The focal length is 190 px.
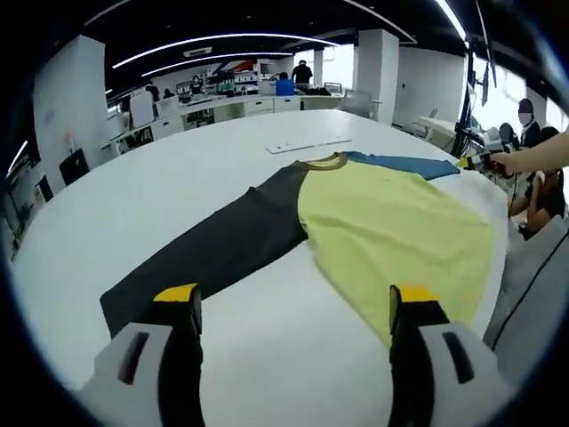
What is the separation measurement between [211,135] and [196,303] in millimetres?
734

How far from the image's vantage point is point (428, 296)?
3.01 inches

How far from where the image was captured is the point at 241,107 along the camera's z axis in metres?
2.087

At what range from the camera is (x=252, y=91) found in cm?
479.8

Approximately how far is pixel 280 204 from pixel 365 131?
610mm

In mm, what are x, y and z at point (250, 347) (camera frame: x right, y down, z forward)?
(-40, 128, 135)

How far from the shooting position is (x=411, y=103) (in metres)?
3.582

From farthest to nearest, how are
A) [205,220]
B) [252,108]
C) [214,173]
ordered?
[252,108] > [214,173] > [205,220]

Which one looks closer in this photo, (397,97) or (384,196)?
(384,196)

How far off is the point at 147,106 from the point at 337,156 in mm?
2175

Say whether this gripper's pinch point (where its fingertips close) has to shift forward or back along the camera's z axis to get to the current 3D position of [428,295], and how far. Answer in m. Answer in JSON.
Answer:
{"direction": "back", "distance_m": 0.047}

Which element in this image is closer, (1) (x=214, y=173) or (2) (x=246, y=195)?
(2) (x=246, y=195)

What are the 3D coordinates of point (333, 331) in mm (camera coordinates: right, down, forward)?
(39, 117, 148)

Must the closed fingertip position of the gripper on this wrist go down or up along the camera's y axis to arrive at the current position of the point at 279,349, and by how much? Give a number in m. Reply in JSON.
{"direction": "down", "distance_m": 0.077}

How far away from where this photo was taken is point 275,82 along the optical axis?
2.288m

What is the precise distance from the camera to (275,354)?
13.1cm

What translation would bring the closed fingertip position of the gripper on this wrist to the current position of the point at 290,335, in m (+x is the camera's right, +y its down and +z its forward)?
(0.000, 0.068, 0.022)

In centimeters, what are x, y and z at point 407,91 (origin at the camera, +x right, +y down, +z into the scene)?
(297.7, -304.7, 349.1)

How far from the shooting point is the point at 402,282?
18.2 cm

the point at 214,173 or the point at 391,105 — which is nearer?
the point at 214,173

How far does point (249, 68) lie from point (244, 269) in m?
7.232

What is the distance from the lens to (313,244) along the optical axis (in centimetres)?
23.5

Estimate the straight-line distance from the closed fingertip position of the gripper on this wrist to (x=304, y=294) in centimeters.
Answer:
7.2

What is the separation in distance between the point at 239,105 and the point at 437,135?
8.491ft

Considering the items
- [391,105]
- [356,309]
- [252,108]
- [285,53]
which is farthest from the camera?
[285,53]

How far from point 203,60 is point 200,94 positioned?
1642 mm

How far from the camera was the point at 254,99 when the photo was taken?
6.663 ft
